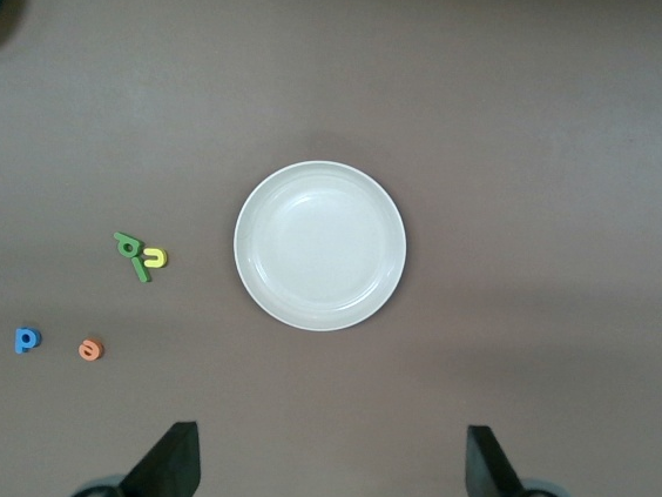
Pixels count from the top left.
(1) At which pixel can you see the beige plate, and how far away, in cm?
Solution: (321, 247), 54.6 cm
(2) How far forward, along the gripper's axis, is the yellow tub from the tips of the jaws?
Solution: Not in the image
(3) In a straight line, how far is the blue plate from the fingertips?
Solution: Not in frame
